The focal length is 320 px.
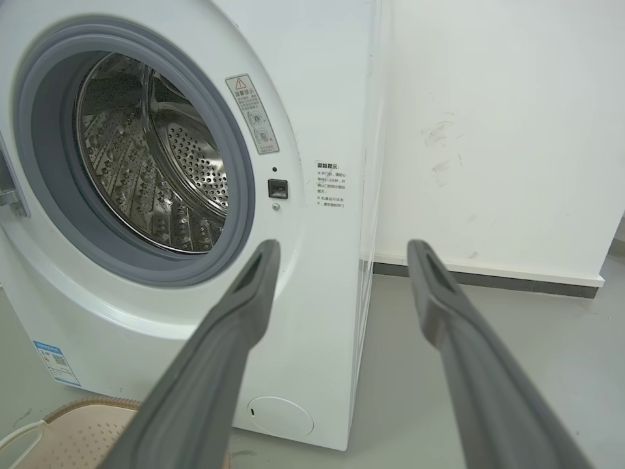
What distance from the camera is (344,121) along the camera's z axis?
0.296m

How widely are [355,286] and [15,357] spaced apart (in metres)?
0.874

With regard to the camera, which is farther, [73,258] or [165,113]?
[165,113]

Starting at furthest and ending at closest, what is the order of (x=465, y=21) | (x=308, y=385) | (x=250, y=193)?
1. (x=465, y=21)
2. (x=308, y=385)
3. (x=250, y=193)

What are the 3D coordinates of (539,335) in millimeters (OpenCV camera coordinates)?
(588, 264, 775)

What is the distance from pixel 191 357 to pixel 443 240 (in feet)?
3.144

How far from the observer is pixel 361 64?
0.271 m

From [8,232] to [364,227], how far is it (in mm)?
533

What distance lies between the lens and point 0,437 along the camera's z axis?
591 mm

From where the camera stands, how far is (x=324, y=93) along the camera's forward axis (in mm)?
290

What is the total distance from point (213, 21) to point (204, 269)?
0.290 m

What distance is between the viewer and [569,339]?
29.71 inches

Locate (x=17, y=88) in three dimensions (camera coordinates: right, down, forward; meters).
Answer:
(-0.361, -0.178, 0.398)

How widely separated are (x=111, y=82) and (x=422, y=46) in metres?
0.679

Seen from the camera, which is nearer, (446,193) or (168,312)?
(168,312)

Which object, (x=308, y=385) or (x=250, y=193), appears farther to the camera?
(x=308, y=385)

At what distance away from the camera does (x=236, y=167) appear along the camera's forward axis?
0.363 metres

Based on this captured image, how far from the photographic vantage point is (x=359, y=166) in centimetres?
31.1

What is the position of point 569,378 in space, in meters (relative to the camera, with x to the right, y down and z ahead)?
(0.574, 0.325, 0.656)

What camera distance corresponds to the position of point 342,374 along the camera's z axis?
17.61 inches

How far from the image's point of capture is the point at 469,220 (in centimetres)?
88.8

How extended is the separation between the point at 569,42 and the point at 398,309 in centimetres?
77.3

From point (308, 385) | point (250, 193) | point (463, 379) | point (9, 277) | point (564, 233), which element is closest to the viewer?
point (463, 379)
